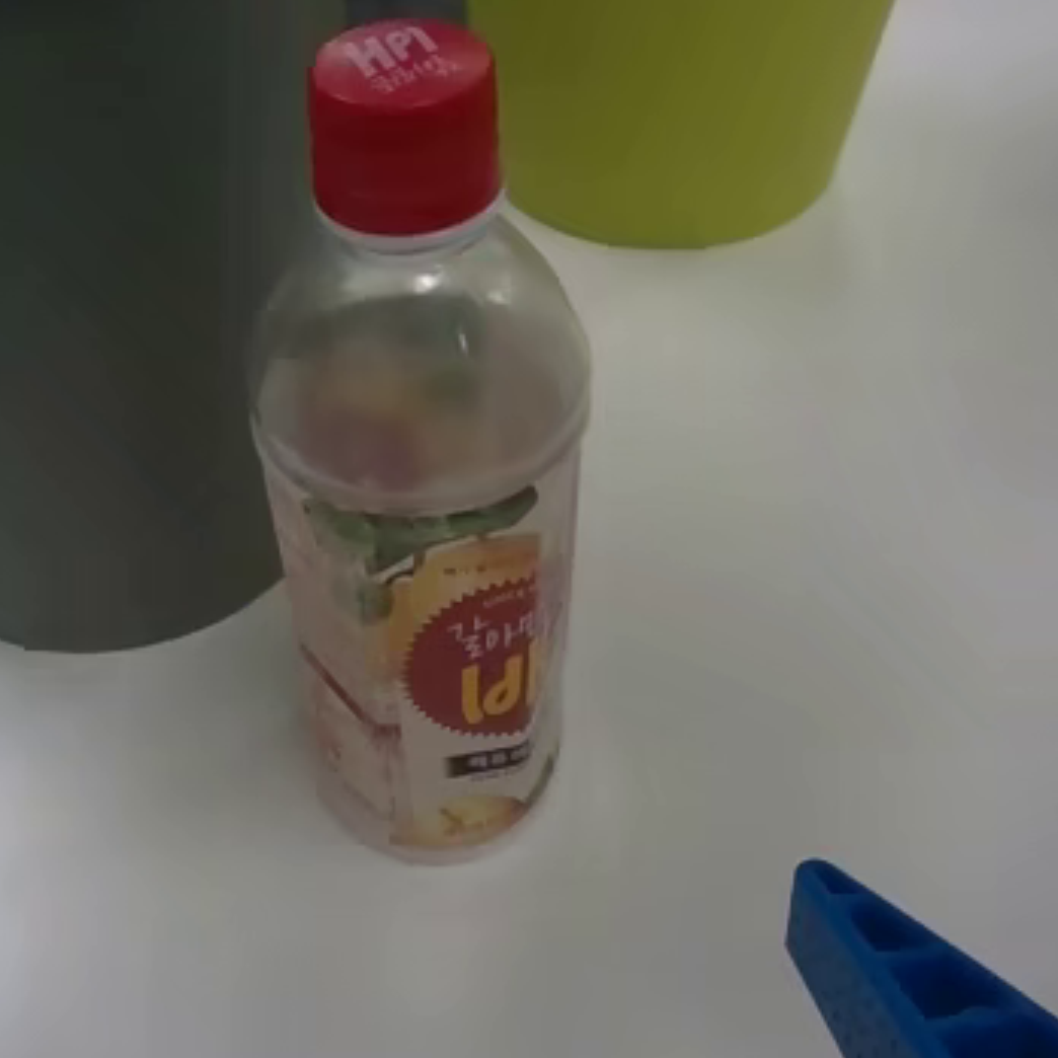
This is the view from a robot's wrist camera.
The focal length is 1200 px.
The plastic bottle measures 6.1 cm across.
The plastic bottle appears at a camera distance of 20.6 cm.
